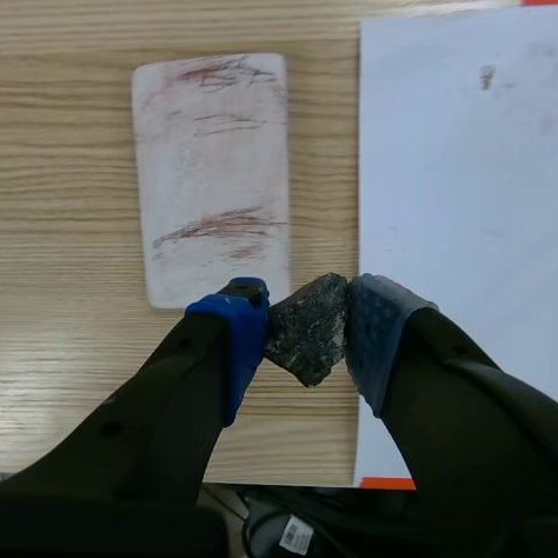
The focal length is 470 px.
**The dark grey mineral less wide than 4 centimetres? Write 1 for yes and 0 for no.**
1

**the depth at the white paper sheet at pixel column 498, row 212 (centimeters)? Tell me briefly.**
I'd estimate 19.1 centimetres.

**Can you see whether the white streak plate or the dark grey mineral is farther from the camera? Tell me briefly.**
The white streak plate is farther.

